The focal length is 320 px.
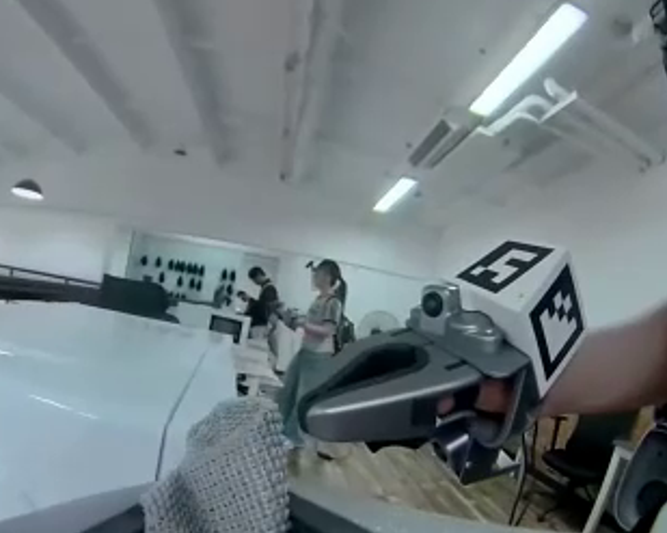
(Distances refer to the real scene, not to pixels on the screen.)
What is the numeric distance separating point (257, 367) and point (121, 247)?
4.55 metres

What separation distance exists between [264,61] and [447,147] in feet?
6.90

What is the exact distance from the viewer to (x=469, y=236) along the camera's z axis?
556.0 centimetres

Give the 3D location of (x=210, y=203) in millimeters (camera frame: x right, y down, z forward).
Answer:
(-2160, -1186, 5606)

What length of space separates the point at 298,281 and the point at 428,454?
3626 mm

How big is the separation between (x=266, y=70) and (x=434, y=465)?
4.45m

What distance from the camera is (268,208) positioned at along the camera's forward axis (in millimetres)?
5849

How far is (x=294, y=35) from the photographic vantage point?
8.681 feet

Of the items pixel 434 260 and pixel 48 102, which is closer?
pixel 48 102

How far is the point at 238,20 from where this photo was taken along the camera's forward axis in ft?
8.97

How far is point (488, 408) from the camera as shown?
182 mm

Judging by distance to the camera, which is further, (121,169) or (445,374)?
(121,169)

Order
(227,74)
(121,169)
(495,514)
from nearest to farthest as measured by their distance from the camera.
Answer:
(495,514), (227,74), (121,169)

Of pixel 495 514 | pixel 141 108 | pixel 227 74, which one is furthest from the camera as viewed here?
pixel 141 108

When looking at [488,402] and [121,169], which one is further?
[121,169]

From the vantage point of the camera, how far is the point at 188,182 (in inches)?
218.13

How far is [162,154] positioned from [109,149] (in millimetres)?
1130

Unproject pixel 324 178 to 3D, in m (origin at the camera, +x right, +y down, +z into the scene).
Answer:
(-0.116, -1.559, 5.842)

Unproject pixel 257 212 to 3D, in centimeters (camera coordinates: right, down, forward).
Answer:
(-132.0, -99.6, 579.6)

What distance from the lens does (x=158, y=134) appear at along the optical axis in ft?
16.64

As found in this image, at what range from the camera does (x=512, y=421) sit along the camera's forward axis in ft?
0.57

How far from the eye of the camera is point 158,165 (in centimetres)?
541.6

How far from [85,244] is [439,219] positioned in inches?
259.97
